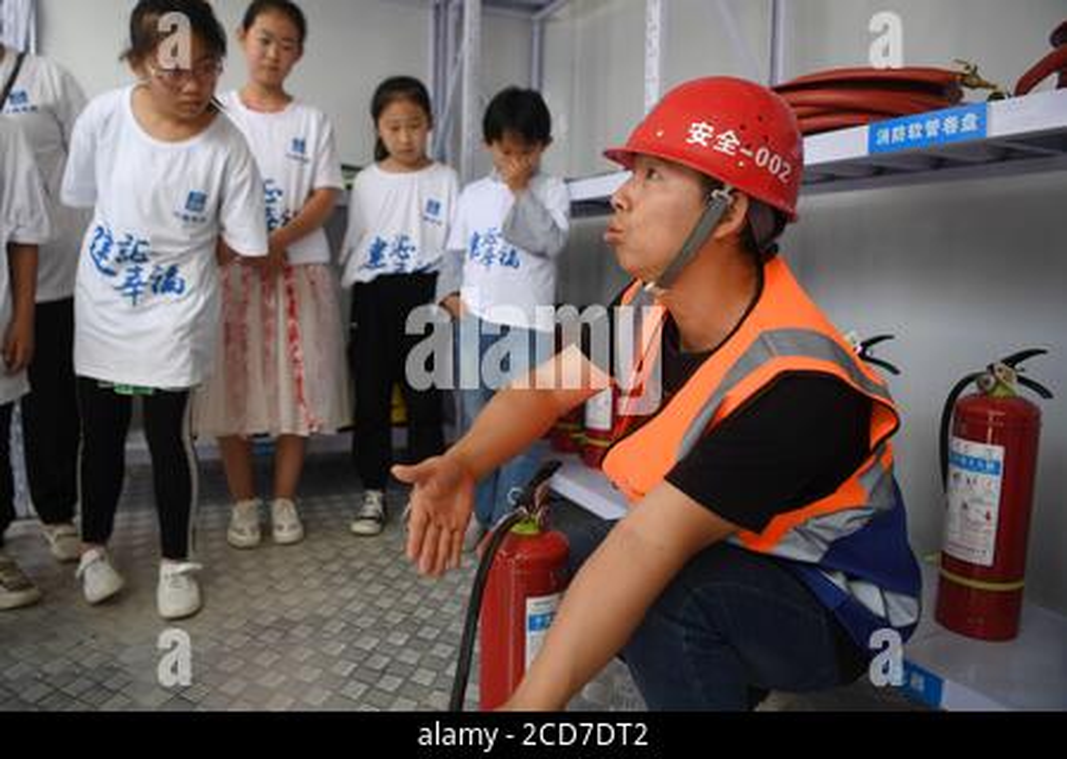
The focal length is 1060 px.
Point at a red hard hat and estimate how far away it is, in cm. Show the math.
Position in the image: (726, 138)
Edges: (646, 117), (802, 160)
Span in pixels = √((802 − 646)² + (160 − 117)²) = 162 px
Real span ≈ 21.6 cm
Depth = focal length × real span ÷ span in pixels = 1060 × 21.6 ÷ 162 = 141.3 cm
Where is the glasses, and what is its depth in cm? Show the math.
Position in the image: (188, 74)
Edges: (152, 77), (221, 69)
Span in pixels = √((221 − 152)² + (77 − 69)²) = 69 px
Real span ≈ 14.2 cm
Depth = focal length × real span ÷ span in pixels = 1060 × 14.2 ÷ 69 = 218.1 cm
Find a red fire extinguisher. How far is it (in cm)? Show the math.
Position in the image: (987, 499)
Edges: (978, 636), (1001, 359)
Span in pixels = √((1001 − 978)² + (636 − 359)²) = 278 px
Real span ≈ 43.5 cm
Depth = focal length × real span ÷ span in pixels = 1060 × 43.5 ÷ 278 = 165.9 cm
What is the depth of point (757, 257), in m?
1.485
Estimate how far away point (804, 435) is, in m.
1.273
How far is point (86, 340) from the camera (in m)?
2.240
